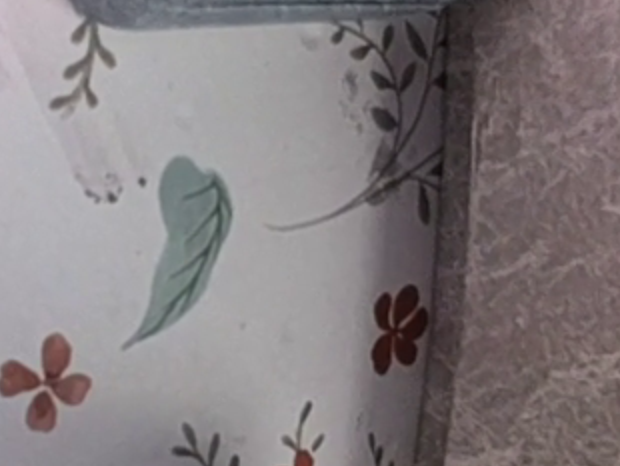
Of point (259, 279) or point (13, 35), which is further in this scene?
point (259, 279)

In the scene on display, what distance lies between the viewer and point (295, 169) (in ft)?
0.363

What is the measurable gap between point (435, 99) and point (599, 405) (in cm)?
7.1

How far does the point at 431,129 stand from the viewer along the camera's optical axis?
133 millimetres

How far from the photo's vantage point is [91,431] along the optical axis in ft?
0.289

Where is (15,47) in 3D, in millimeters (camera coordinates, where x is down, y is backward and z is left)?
(-24, -80, 38)

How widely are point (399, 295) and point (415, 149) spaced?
0.028 metres

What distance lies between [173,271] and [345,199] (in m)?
0.036

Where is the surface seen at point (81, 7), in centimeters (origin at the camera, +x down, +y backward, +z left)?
(-3.1, -8.5, 3.0)

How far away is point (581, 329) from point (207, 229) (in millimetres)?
56

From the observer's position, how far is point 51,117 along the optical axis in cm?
8.4

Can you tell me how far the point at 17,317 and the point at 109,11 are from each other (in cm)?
4.1

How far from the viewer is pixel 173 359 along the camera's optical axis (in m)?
0.097

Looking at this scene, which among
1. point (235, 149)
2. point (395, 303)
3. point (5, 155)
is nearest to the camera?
point (5, 155)

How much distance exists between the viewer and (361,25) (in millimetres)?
120

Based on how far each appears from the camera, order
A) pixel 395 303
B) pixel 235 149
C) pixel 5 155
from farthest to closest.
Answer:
pixel 395 303
pixel 235 149
pixel 5 155

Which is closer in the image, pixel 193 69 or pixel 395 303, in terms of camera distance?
pixel 193 69

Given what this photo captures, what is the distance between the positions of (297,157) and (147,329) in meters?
0.037

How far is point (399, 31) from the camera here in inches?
5.01

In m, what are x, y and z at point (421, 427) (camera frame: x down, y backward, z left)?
(0.039, -0.132, -0.023)

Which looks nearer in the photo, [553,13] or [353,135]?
[553,13]

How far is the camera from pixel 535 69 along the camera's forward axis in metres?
0.099

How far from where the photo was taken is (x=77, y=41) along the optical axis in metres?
0.086
